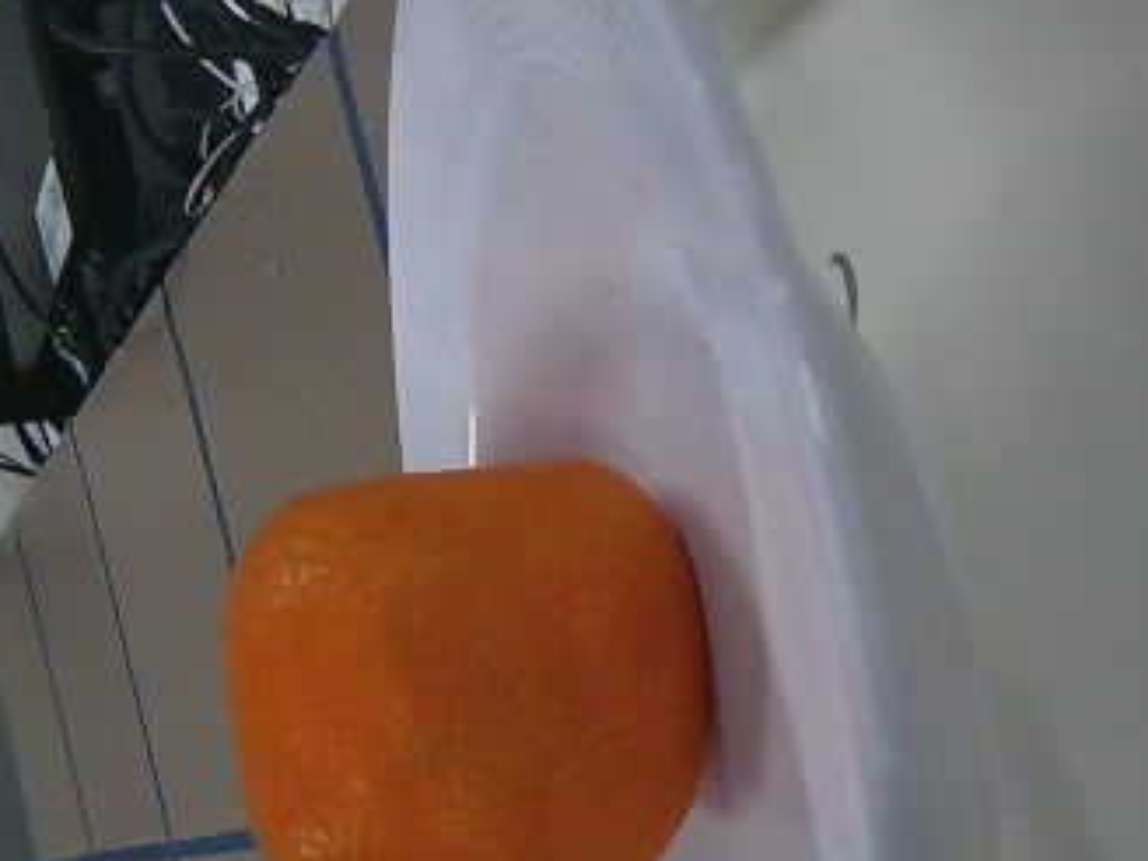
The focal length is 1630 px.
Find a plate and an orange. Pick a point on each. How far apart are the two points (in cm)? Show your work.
Plate: pixel (603, 295), depth ≈ 24.5 cm
Orange: pixel (463, 652), depth ≈ 22.8 cm
Difference across the image ≈ 5.5 cm
Depth difference = 24.5 - 22.8 = 1.7 cm
Distance = √(difference across the image² + depth difference²) = √(5.5² + 1.7²) = 5.8 cm
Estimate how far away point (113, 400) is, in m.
0.80
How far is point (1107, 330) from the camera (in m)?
0.25
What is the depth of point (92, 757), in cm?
98.8
